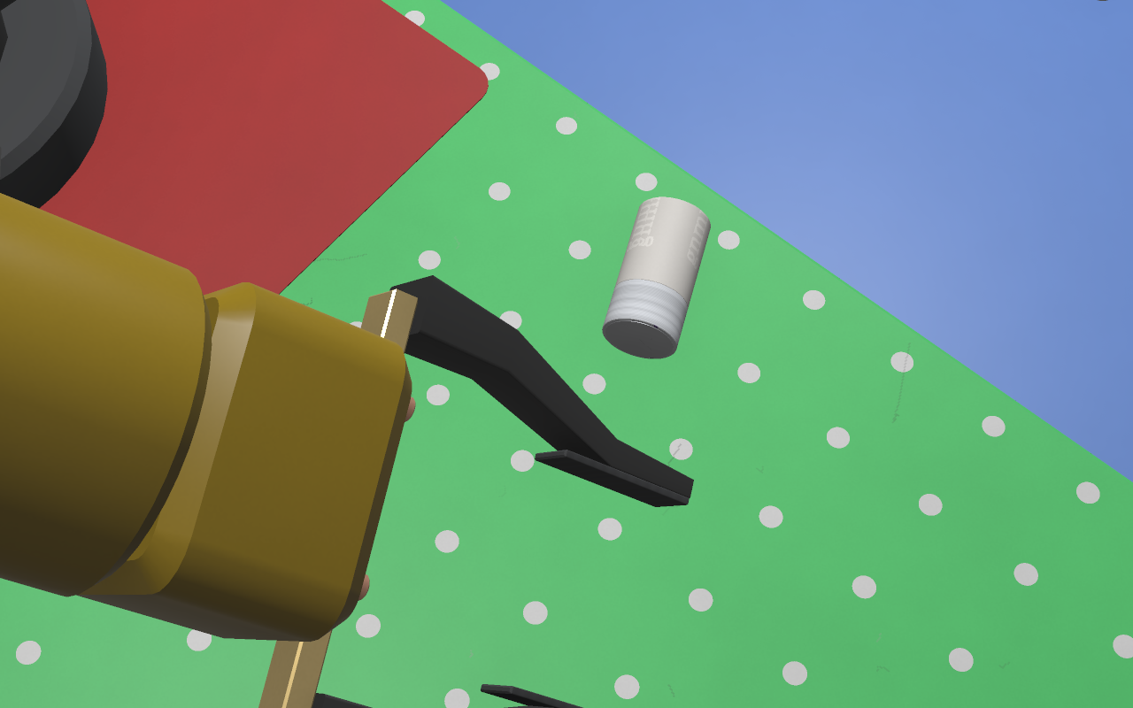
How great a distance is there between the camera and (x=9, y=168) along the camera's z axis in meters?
0.61

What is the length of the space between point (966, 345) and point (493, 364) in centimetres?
131.1

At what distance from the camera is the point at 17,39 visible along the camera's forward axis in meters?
0.63

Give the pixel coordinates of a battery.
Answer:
(657, 278)

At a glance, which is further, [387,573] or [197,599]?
[387,573]

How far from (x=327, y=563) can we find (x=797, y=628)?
0.942 feet

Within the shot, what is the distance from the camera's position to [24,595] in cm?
57.0

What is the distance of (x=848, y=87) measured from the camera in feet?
5.73

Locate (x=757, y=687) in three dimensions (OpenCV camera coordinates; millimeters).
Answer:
(60, 104, 561)

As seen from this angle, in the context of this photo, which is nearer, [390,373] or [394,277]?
[390,373]

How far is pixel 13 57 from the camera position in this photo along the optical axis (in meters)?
0.62

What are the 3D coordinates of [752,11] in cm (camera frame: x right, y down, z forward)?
(18.6, -34.2, 178.8)

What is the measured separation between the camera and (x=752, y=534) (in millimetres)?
585

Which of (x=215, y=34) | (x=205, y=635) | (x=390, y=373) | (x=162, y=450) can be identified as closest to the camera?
(x=162, y=450)

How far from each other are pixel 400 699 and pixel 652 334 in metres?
0.14

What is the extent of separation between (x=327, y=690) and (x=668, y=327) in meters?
0.16

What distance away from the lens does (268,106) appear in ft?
2.16

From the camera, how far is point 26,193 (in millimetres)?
620
